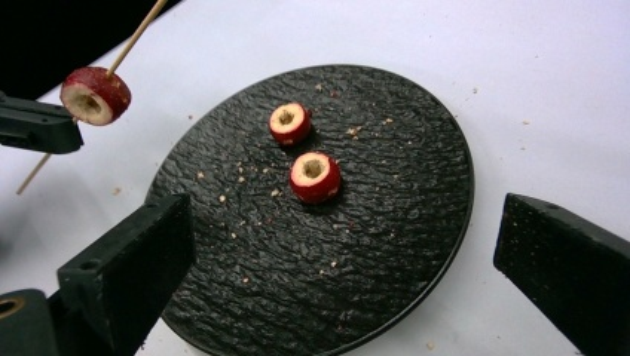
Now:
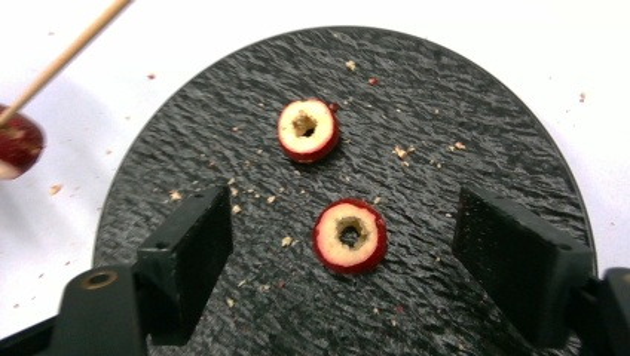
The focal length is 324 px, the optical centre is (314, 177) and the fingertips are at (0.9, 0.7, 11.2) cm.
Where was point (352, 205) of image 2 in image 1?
[314, 153]
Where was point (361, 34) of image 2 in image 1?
[324, 69]
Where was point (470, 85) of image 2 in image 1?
[393, 86]
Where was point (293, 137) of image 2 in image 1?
[279, 125]
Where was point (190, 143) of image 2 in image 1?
[211, 144]
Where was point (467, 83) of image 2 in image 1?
[391, 85]
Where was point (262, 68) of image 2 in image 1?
[262, 96]
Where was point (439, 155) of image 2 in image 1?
[376, 129]
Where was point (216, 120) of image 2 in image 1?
[229, 130]
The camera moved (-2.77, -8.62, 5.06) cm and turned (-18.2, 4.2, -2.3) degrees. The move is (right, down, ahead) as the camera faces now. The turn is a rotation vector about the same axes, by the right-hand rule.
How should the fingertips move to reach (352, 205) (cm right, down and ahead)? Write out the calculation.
Same point in image 1: (314, 153)
Lens distortion: small
Without the rotation = (314, 153) rotated by (18.2, -4.2, 2.3) degrees = (292, 42)
Disparity in y = 42 - 205 = -163 px
Pixels from centre = 42 - 177 = -135 px
Depth = (focal length × move down - pixels from centre × move ahead) / disparity = (324 × (-8.62) - (-135) × 5.06) / (-163) = (-2792.88 - (-683.1)) / (-163) = -2109.78 / (-163) = 12.9 cm
Right of the camera = (x - centre x) × depth / focal length = (352 - 314) × 12.9 / 324 = 1.5 cm
Down from the camera = (y - centre y) × depth / focal length = (205 - 177) × 12.9 / 324 = 1.1 cm
Offset = (right, down, depth) - fingertips = (1.5, 1.1, 12.9) - (0.9, 0.7, 11.2) = (0.6, 0.4, 1.7) cm
Between the fingers? maybe
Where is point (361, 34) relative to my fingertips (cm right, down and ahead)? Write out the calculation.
Same point in image 1: (324, 69)
Lens distortion: small
Without the rotation = (324, 69) rotated by (18.2, -4.2, 2.3) degrees = (307, -64)
Disparity in y = -64 - 34 = -98 px
Pixels from centre = -64 - 177 = -241 px
Depth = (focal length × move down - pixels from centre × move ahead) / disparity = (324 × (-8.62) - (-241) × 5.06) / (-98) = (-2792.88 - (-1219.46)) / (-98) = -1573.42 / (-98) = 16.1 cm
Right of the camera = (x - centre x) × depth / focal length = (361 - 314) × 16.1 / 324 = 2.3 cm
Down from the camera = (y - centre y) × depth / focal length = (34 - 177) × 16.1 / 324 = -7.1 cm
Offset = (right, down, depth) - fingertips = (2.3, -7.1, 16.1) - (0.9, 0.7, 11.2) = (1.4, -7.8, 4.9) cm
Between the fingers? no
